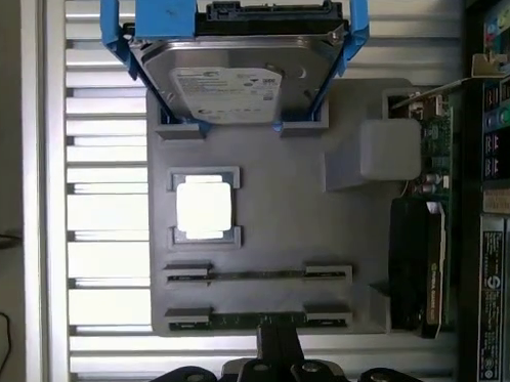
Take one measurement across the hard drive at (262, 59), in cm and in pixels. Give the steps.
Physical size ≈ 11.1 cm
Endpoints: (120, 59), (348, 59)
Size in pixels = 348 - 120 = 228 px
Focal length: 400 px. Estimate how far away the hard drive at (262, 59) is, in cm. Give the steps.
Distance = focal length * physical size / size in pixels = 400 * 11.1 / 228 = 19.5 cm
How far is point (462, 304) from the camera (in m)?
0.32
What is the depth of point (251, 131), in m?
0.33
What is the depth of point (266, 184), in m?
0.33
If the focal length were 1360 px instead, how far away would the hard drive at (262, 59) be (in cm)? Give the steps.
Distance = focal length * physical size / size in pixels = 1360 * 11.1 / 228 = 66.2 cm
